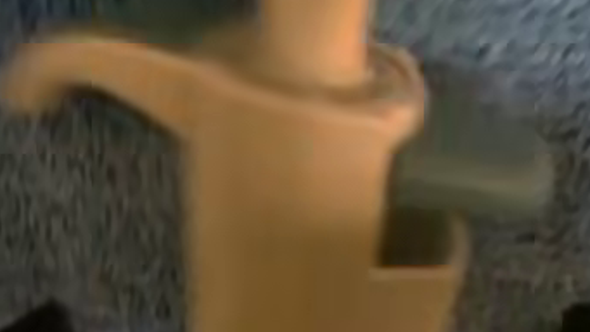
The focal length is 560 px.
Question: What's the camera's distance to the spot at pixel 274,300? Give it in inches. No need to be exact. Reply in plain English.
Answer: In camera coordinates, the spot at pixel 274,300 has a depth of 3 in.

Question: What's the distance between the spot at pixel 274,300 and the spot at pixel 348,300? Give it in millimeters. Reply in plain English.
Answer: Going straight from the spot at pixel 274,300 to the spot at pixel 348,300 covers 9 mm.

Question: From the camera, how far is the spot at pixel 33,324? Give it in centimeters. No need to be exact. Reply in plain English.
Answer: The distance between the lens and the spot at pixel 33,324 is 9 cm.

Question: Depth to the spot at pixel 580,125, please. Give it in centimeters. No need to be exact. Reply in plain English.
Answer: Along the camera's viewing axis, the spot at pixel 580,125 is 7 cm out.

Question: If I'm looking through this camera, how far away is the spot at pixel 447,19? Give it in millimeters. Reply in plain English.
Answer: The spot at pixel 447,19 appears at a camera distance of 66 mm.

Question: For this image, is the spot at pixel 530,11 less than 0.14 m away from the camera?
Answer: yes

